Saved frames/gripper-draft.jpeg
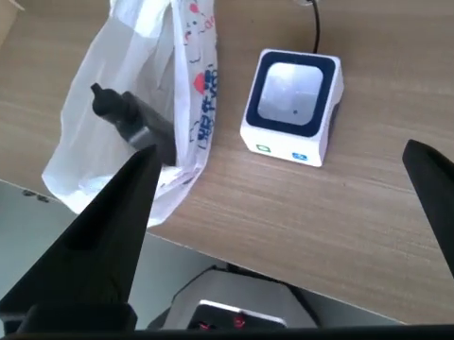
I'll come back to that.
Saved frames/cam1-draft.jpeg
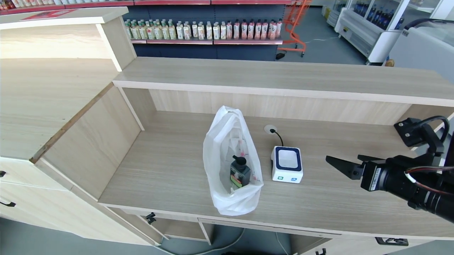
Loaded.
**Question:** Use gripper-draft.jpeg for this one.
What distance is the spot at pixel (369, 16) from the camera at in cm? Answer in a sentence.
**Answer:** From the lens, the spot at pixel (369, 16) is about 39.5 cm away.

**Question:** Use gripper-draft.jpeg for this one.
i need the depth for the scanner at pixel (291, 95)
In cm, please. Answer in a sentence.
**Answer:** From where the picture was taken, the scanner at pixel (291, 95) is about 33.4 cm away.

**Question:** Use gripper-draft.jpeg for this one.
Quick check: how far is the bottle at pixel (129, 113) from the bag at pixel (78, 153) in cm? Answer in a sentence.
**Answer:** The vector from the bottle at pixel (129, 113) to the bag at pixel (78, 153) has a length of 10.7 cm.

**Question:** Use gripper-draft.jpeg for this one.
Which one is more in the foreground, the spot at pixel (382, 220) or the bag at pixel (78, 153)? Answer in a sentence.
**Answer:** Looking at the spot at pixel (382, 220) and the bag at pixel (78, 153), what sits nearer the lens is the spot at pixel (382, 220).

